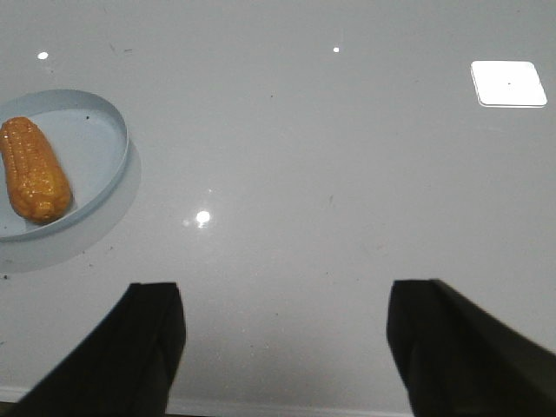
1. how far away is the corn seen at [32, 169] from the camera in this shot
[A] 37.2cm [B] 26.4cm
A
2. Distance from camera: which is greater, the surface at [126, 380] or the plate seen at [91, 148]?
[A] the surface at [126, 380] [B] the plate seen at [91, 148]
B
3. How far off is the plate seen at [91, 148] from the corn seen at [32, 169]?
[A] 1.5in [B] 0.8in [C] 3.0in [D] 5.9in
C
